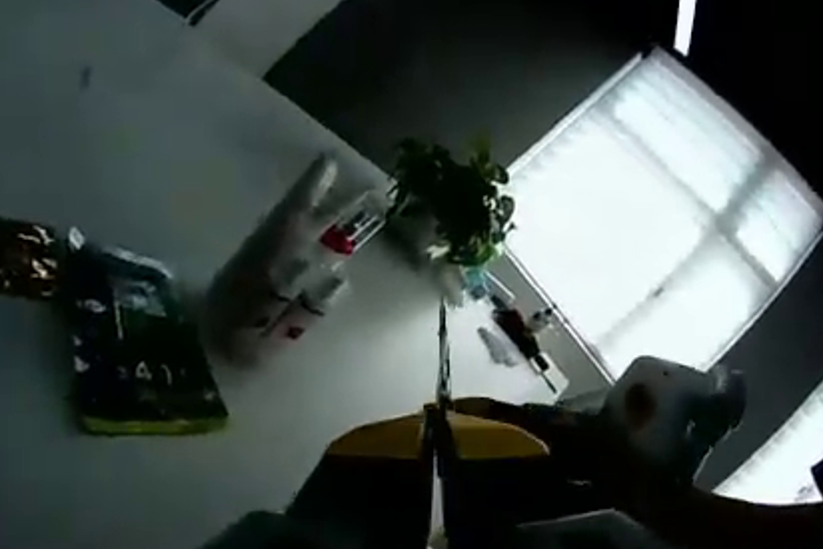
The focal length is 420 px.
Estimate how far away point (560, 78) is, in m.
2.726
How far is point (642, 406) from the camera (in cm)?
21.3
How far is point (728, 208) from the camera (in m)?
2.123
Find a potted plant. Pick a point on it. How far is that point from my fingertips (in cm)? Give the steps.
Where the fingertips would meet: pixel (423, 386), depth ≈ 12.4 cm
Potted plant: pixel (452, 204), depth ≈ 107.0 cm
Ahead = object depth − fingertip depth = 107.0 − 12.4 = 94.6 cm
Right of the fingertips ≈ 5.6 cm
Down from the fingertips ≈ -10.0 cm
Distance = √(ahead² + right² + down²) = √(94.6² + 5.6² + (-10.0)²) = 95.3 cm
